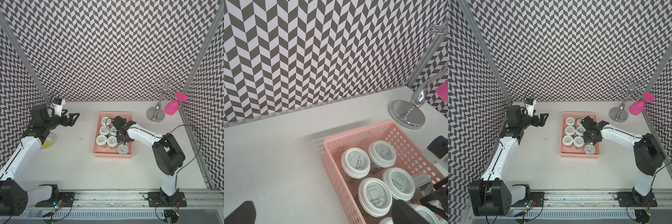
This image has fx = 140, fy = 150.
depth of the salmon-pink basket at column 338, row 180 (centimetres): 32.8
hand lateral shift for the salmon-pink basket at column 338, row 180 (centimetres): 5.1 right
